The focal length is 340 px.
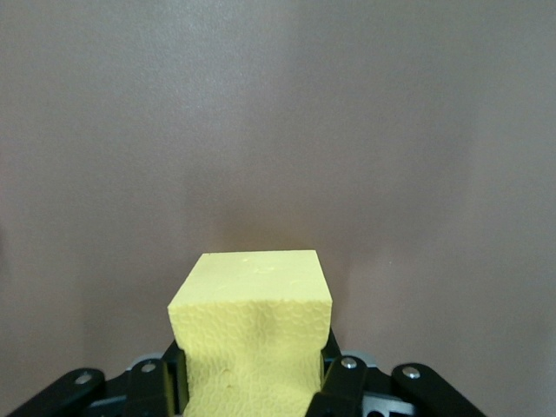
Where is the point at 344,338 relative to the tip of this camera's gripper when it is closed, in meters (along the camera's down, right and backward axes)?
(0.014, 0.048, -0.029)

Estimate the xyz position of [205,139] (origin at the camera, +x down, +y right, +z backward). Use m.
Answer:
(-0.036, -0.038, -0.172)

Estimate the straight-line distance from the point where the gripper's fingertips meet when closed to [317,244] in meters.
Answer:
0.06

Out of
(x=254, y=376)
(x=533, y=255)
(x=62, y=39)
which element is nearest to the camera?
(x=254, y=376)

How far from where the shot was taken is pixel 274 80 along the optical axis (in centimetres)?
16.8

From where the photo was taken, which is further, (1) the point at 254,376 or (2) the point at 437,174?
(2) the point at 437,174

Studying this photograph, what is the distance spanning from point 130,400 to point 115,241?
0.11m

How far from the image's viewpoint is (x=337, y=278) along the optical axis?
0.19 m

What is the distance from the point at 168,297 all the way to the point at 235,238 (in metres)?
0.05

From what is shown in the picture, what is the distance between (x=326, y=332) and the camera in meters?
0.12

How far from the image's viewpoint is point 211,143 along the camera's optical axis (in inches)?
6.79

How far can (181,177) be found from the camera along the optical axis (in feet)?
0.57

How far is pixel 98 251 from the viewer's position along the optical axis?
18.2 centimetres

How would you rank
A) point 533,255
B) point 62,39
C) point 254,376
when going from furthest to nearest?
point 533,255 → point 62,39 → point 254,376

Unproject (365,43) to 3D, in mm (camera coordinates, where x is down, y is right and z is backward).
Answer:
(-82, 42, -166)

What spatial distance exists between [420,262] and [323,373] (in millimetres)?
93

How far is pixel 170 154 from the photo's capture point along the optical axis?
0.17m

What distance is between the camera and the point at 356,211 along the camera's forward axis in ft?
0.59

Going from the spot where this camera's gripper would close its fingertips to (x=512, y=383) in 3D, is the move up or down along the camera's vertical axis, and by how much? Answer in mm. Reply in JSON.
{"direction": "down", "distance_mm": 44}

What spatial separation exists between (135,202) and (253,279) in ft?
0.27

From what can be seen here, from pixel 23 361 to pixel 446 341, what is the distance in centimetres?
24.4

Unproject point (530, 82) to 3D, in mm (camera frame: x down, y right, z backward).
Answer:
(-65, 127, -169)

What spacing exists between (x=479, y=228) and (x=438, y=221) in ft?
0.08

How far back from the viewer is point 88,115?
0.17 meters

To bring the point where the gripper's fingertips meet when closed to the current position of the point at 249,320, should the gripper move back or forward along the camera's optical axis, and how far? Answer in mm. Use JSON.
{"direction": "back", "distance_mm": 45}

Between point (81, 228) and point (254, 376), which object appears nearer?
point (254, 376)

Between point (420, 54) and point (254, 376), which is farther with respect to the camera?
point (420, 54)
